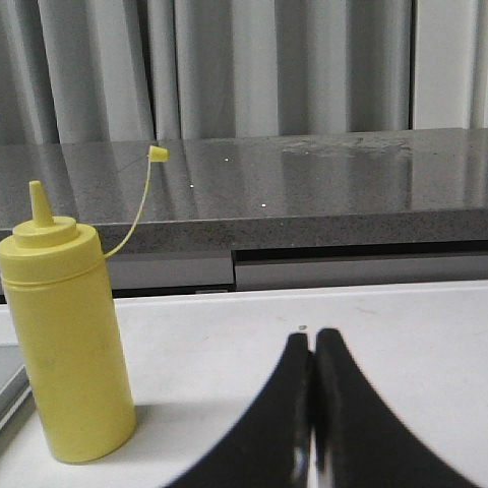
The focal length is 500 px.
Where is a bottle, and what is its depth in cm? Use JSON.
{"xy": [53, 263], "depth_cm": 31.3}
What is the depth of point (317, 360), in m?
0.097
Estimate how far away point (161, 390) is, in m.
0.440
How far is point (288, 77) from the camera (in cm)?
115.2
